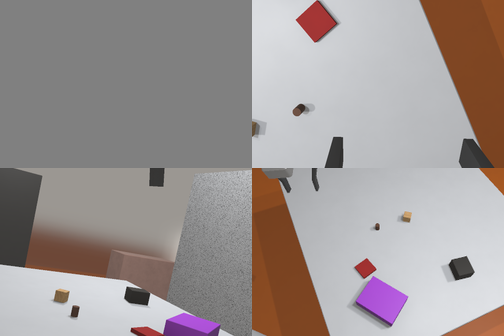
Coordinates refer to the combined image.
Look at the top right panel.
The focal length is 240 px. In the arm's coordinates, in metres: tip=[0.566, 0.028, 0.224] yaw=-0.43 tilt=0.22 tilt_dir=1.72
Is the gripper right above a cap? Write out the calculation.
Cap: pixel (298, 109)
Where the gripper would land: (395, 60)
Gap right in the picture ≈ -0.169 m
Gap up in the picture ≈ -0.094 m
Picture right, in the arm's axes = (cos(yaw), sin(yaw)) = (cos(-0.43), sin(-0.43)) = (0.909, -0.417)
Picture up, in the arm's axes = (-sin(yaw), cos(yaw)) = (0.417, 0.909)
Move = gap right × picture right + gap up × picture up = -0.169 × (0.909, -0.417) + (-0.094) × (0.417, 0.909) = (-0.193, -0.015) m
Target = tip + move = (0.566, 0.028) + (-0.193, -0.015) = (0.373, 0.013) m
Distance to move = √((-0.193)² + (-0.015)²) = 0.194 m
Lined up (within 0.02 m)? 0.194 ≥ 0.02, so no
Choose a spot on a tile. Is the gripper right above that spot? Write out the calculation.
Tile: pixel (316, 21)
Where the gripper would land: (395, 60)
Gap right in the picture ≈ -0.138 m
Gap up in the picture ≈ 0.063 m
Picture right, in the arm's axes = (cos(yaw), sin(yaw)) = (cos(-0.43), sin(-0.43)) = (0.909, -0.417)
Picture up, in the arm's axes = (-sin(yaw), cos(yaw)) = (0.417, 0.909)
Move = gap right × picture right + gap up × picture up = -0.138 × (0.909, -0.417) + 0.063 × (0.417, 0.909) = (-0.099, 0.115) m
Target = tip + move = (0.566, 0.028) + (-0.099, 0.115) = (0.467, 0.143) m
Distance to move = √((-0.099)² + 0.115²) = 0.152 m
Lined up (within 0.02 m)? 0.152 ≥ 0.02, so no
